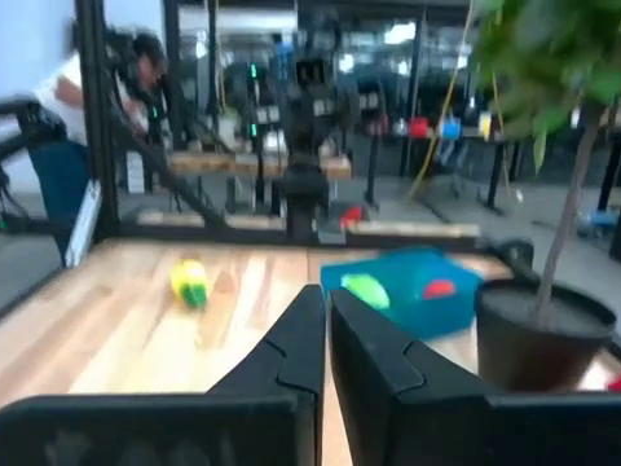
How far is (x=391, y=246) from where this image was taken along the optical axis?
79.2 centimetres

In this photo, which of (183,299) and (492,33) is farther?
(183,299)

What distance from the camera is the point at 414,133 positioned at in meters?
4.03

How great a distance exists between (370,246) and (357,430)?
711 millimetres

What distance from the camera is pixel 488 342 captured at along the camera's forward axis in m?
0.40

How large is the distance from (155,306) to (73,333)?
10.4cm

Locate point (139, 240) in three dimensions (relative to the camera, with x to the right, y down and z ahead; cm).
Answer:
(-32.1, 1.3, 77.4)

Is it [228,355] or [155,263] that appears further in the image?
[155,263]

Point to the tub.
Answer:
(406, 291)

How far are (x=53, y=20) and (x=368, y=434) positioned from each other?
4.39 meters

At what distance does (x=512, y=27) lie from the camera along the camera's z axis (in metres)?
0.30

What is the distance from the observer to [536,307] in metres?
0.40

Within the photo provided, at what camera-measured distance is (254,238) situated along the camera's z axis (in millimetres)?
772

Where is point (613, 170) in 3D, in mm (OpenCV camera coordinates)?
(2858, -592, 4030)

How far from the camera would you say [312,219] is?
770 millimetres

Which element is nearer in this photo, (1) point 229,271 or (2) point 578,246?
(1) point 229,271

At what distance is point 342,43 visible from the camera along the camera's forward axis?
0.65 meters

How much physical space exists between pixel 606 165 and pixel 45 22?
5276 mm
